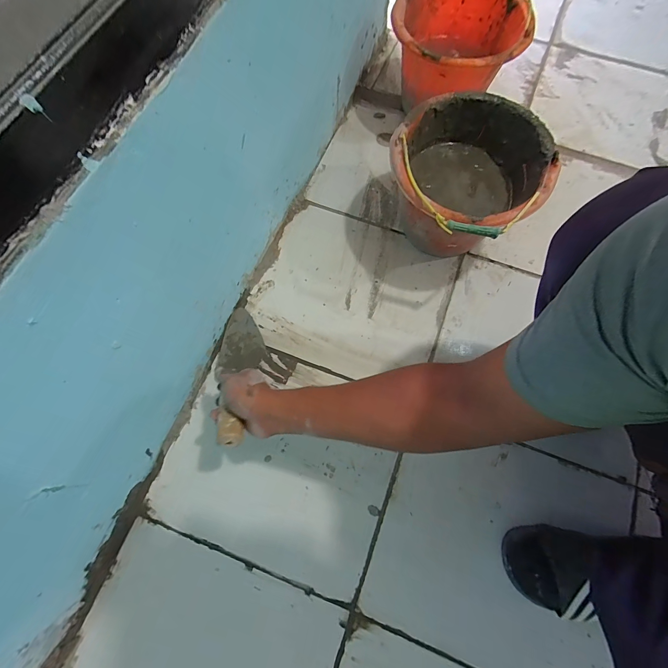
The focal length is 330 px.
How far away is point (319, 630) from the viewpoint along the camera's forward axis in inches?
20.40

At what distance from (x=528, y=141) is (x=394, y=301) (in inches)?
14.77

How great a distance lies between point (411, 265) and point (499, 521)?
509mm

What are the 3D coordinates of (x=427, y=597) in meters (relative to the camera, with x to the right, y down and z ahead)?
(0.154, 0.431, 0.537)

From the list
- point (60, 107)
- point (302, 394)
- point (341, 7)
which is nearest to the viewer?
point (60, 107)

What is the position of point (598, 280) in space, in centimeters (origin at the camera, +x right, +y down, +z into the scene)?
(17.7, -3.6, 21.9)

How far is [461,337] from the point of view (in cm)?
66.3

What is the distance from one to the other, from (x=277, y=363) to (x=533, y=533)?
0.526 meters

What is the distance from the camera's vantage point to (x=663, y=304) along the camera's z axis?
0.183 metres

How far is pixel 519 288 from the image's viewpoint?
2.266 feet

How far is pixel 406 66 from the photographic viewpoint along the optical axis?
28.62 inches

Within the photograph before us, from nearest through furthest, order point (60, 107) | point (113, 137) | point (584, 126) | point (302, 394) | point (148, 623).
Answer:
point (60, 107)
point (113, 137)
point (302, 394)
point (148, 623)
point (584, 126)

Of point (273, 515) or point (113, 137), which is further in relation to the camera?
point (273, 515)

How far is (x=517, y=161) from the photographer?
2.062ft

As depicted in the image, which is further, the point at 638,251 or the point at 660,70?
the point at 660,70

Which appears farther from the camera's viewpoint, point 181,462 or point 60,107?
point 181,462

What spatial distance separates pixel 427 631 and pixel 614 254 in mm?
608

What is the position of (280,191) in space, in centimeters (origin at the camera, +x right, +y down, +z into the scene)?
(-11.2, -30.0, 68.9)

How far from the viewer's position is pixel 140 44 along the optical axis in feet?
0.973

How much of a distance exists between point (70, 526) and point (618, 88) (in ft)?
5.022

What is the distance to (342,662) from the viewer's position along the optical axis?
1.663 feet

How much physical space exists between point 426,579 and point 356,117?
40.35 inches

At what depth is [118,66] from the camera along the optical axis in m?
0.283
